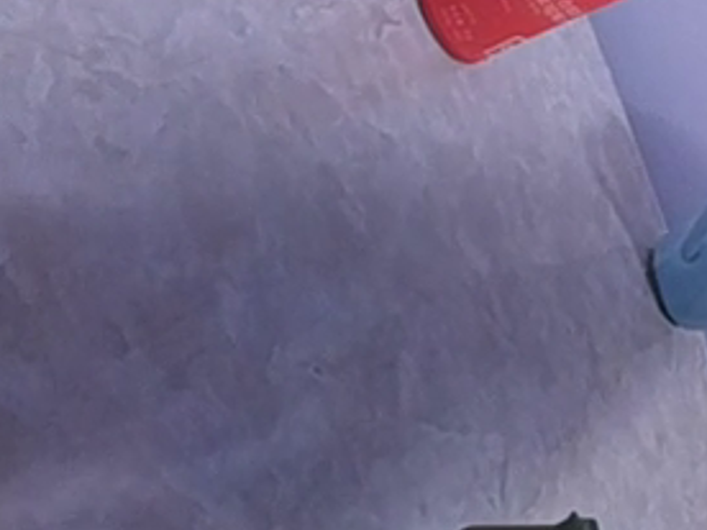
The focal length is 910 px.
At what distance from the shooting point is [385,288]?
31.9 centimetres

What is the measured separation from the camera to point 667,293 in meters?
0.56

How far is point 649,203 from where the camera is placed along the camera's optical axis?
24.52 inches

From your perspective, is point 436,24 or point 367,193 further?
point 436,24

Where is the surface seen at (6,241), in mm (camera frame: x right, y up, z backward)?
(-81, 7, -202)

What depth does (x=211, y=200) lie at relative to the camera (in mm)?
262

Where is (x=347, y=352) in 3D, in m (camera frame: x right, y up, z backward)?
(-0.002, -0.028, -0.290)

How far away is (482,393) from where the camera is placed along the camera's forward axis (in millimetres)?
348

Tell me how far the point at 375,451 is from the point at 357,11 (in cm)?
18.5

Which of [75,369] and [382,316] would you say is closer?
[75,369]

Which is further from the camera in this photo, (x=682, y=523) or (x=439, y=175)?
(x=682, y=523)

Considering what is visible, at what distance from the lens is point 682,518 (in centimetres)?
48.0

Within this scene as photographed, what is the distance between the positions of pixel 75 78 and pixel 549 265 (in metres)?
0.27

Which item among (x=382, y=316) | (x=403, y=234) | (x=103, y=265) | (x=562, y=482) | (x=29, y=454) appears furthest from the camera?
(x=562, y=482)

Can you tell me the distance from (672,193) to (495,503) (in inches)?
17.97

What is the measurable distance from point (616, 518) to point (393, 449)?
0.569 ft

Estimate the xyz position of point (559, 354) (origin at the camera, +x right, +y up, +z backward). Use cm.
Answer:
(9.6, -4.2, -41.5)

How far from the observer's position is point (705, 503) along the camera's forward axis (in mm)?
519

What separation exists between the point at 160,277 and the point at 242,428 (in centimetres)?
4.6

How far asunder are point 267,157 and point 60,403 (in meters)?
0.12

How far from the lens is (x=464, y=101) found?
42.1cm

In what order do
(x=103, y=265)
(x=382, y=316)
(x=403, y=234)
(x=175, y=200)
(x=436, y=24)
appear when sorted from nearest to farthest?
(x=103, y=265), (x=175, y=200), (x=382, y=316), (x=403, y=234), (x=436, y=24)

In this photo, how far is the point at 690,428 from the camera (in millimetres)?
540
